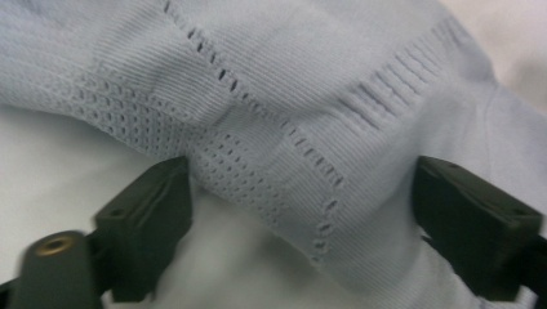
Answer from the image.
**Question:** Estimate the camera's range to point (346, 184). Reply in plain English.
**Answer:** The z-distance from the camera to point (346, 184) is 0.082 m.

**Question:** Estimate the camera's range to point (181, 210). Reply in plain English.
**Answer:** The z-distance from the camera to point (181, 210) is 0.080 m.

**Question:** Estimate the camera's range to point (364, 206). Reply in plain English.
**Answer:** The z-distance from the camera to point (364, 206) is 0.085 m.

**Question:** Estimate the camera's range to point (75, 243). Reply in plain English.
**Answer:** The z-distance from the camera to point (75, 243) is 0.060 m.

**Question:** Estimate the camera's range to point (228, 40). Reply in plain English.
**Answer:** The z-distance from the camera to point (228, 40) is 0.080 m.

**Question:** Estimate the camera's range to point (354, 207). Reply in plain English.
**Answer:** The z-distance from the camera to point (354, 207) is 0.084 m.

